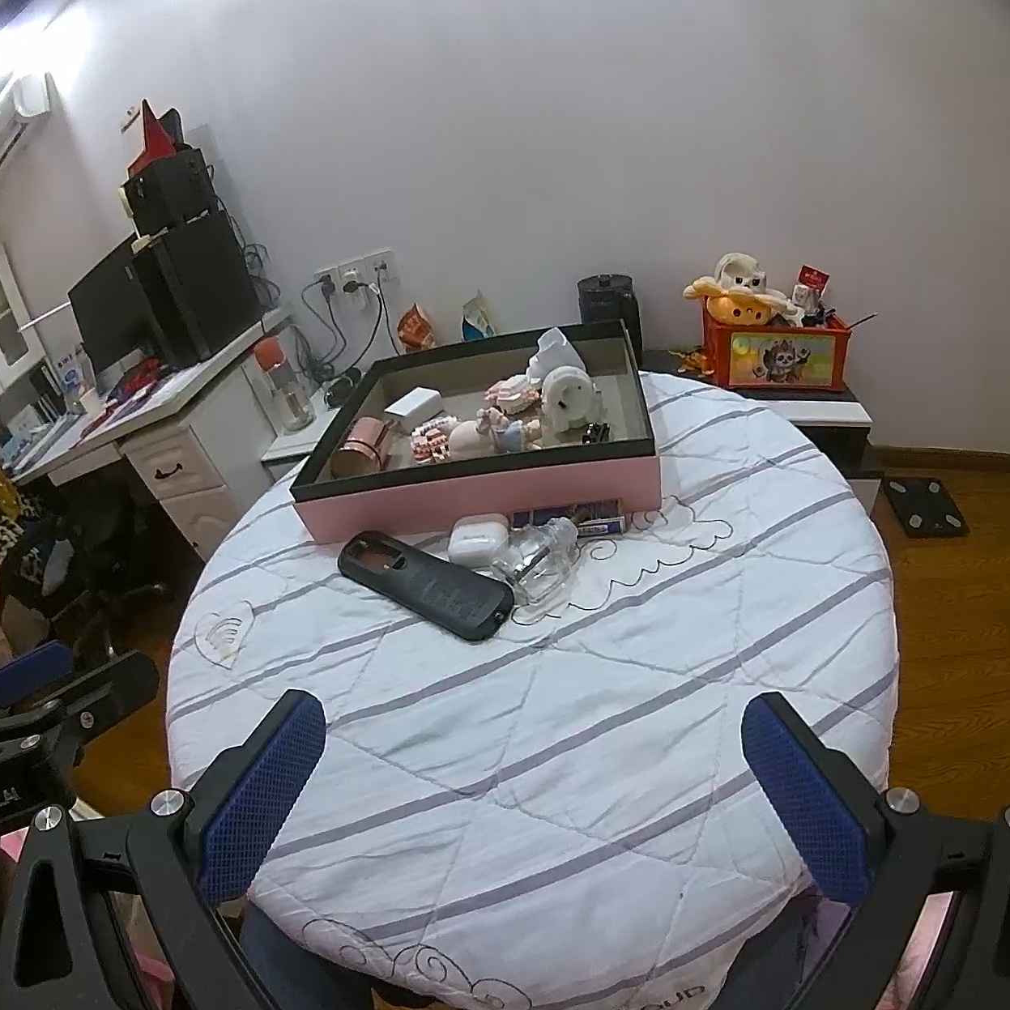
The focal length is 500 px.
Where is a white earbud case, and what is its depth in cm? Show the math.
Location: (476, 539)
Opposite edges: (448, 541), (509, 541)
Size in pixels = 509 - 448 = 61 px
Actual size ≈ 4.2 cm
Distance = focal length × actual size / size in pixels = 500 × 4.2 / 61 = 34.4 cm
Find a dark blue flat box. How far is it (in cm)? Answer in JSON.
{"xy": [568, 518], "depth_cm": 34.4}
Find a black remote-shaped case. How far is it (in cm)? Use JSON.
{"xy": [426, 585], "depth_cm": 32.9}
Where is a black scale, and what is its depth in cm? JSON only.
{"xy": [924, 506], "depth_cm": 116.4}
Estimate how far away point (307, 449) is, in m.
1.126
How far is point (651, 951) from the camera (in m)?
0.165
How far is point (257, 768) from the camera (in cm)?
7.7
